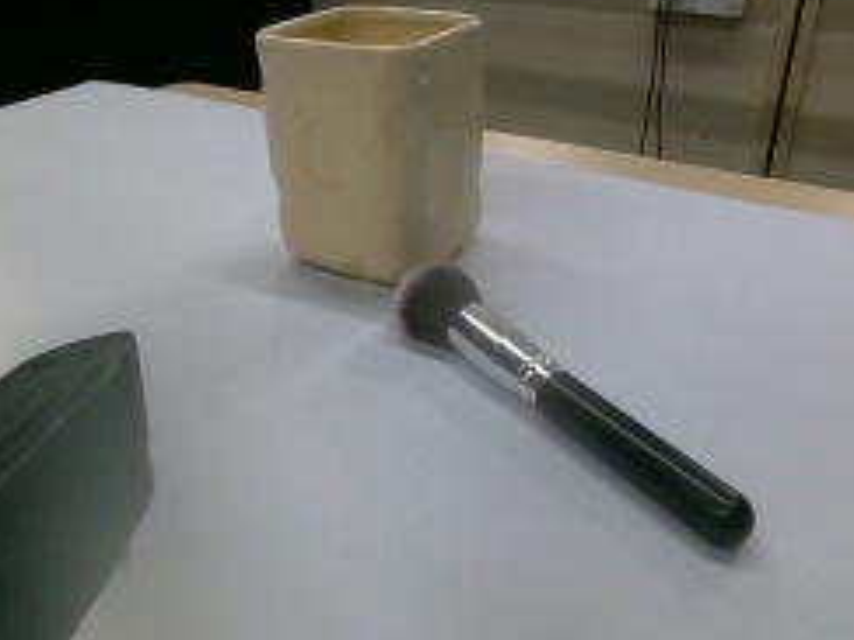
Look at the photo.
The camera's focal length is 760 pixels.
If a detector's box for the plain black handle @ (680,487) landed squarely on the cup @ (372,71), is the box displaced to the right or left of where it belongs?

left

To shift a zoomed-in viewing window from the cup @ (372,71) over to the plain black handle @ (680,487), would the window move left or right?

right

